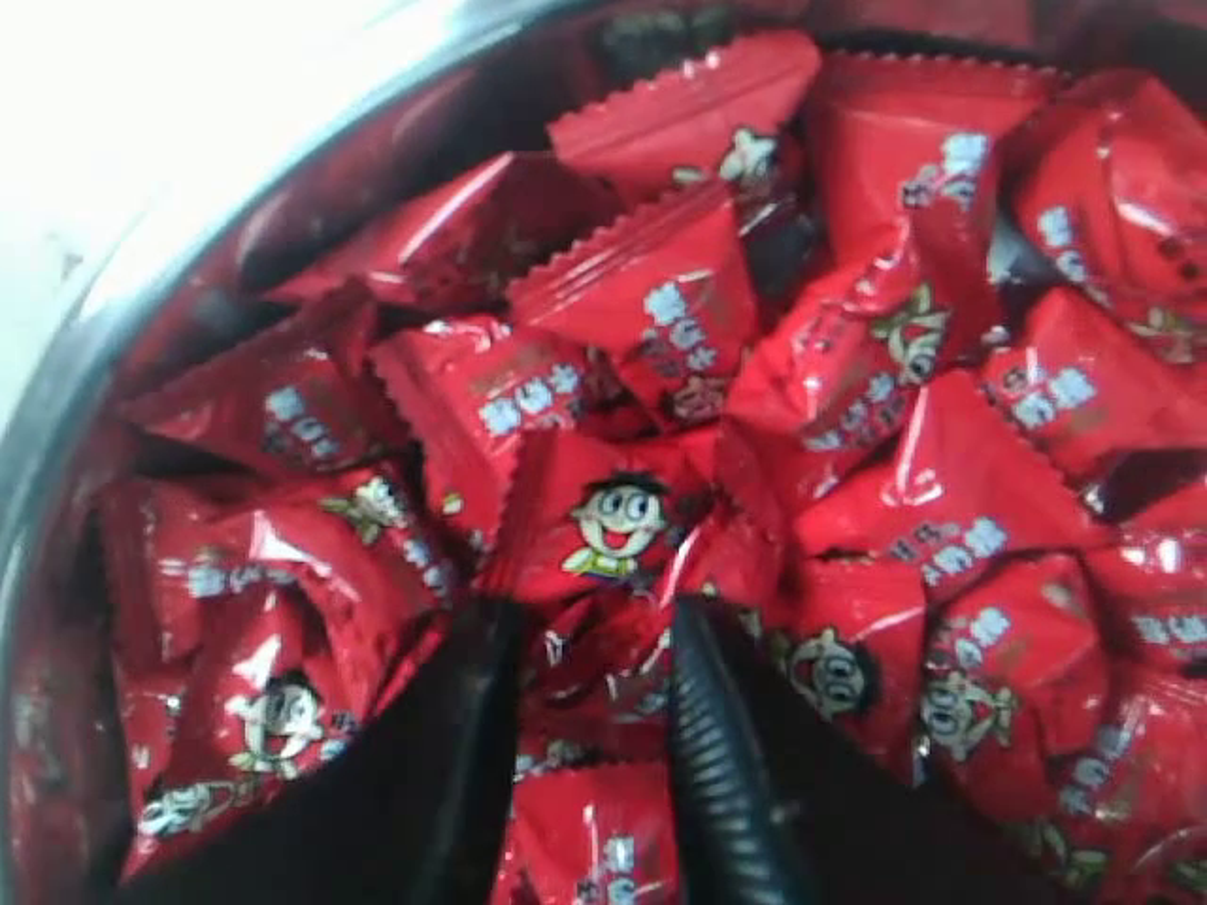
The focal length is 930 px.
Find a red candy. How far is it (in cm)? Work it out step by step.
Pixel: (438, 255)
Edges: (417, 199), (472, 308)
Size in the image = sqrt((472 - 417)**2 + (308 - 199)**2) = 122 px
Real size ~ 1.6 cm
Distance = focal length * real size / size in the image = 930 * 1.6 / 122 = 12.2 cm
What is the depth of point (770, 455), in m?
0.117
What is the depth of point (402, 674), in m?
0.120
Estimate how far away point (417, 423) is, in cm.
12.2
